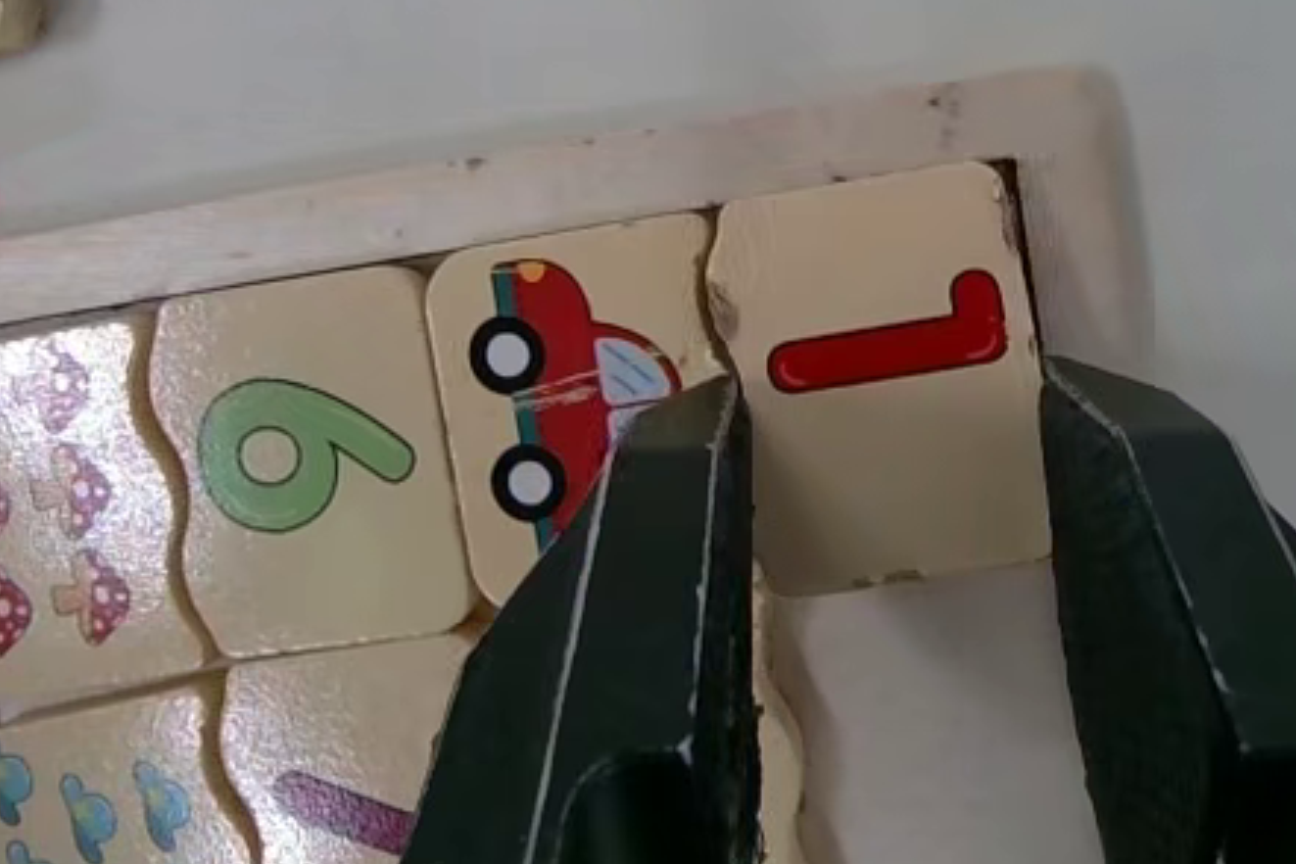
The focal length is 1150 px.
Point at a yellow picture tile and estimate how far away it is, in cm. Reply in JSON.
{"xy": [295, 386], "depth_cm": 10.7}
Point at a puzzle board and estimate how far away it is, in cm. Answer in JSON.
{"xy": [1047, 127], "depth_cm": 10.3}
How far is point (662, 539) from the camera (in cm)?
7.2
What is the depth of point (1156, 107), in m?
0.10
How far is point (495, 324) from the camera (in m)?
0.10
